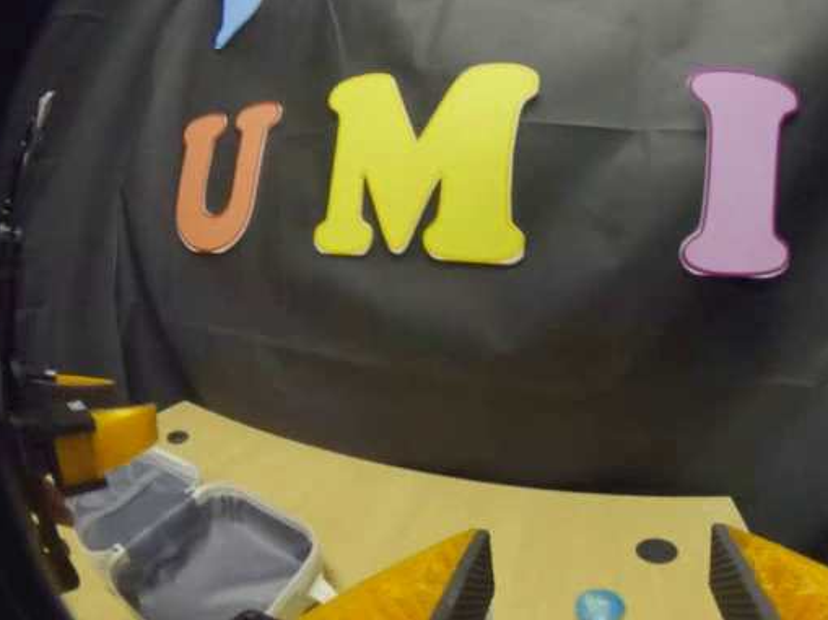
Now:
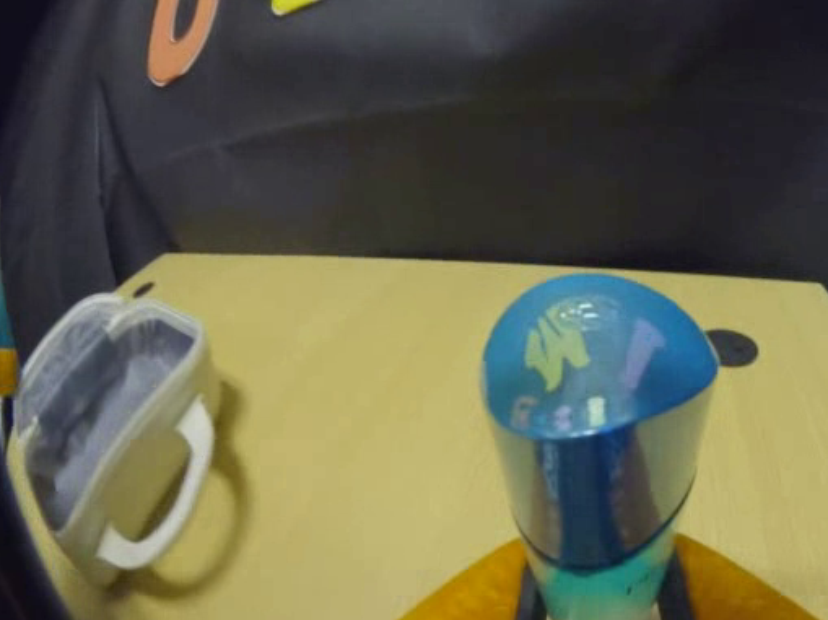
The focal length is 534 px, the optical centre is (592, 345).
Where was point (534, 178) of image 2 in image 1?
[520, 437]
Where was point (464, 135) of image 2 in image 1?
[468, 399]
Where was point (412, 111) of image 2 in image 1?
[427, 373]
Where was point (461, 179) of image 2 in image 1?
[462, 431]
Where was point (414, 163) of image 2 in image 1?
[425, 413]
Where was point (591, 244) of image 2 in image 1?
[561, 487]
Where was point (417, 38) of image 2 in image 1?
[436, 315]
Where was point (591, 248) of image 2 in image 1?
[561, 490]
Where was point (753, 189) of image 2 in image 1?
[688, 450]
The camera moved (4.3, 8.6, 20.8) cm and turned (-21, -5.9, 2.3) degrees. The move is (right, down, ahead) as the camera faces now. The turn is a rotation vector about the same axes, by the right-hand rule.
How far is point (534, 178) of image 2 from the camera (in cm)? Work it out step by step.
Match in image 1: (520, 437)
Lens distortion: too large to triangulate
Depth ≈ 59.5 cm
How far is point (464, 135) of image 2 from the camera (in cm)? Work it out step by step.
Match in image 1: (468, 399)
Lens distortion: too large to triangulate
Depth ≈ 56.7 cm
